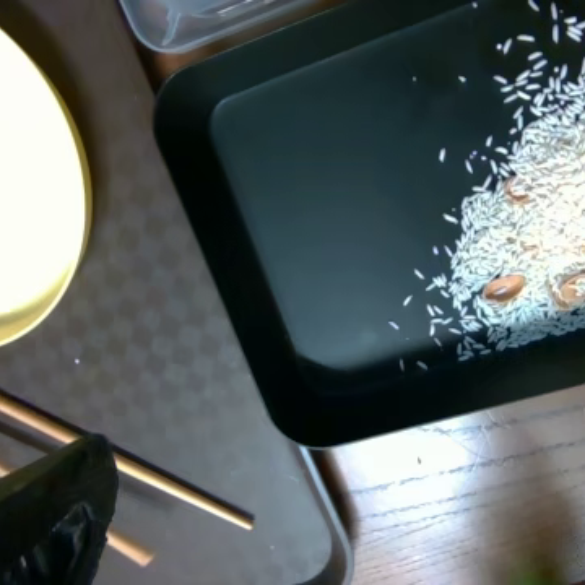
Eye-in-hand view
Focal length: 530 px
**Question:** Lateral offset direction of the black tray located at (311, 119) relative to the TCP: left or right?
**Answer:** Left, I think.

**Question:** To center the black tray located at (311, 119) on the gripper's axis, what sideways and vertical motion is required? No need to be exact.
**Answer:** Go 3 centimeters left and 4 centimeters up.

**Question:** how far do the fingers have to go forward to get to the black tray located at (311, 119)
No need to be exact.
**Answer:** 20 centimeters forward.

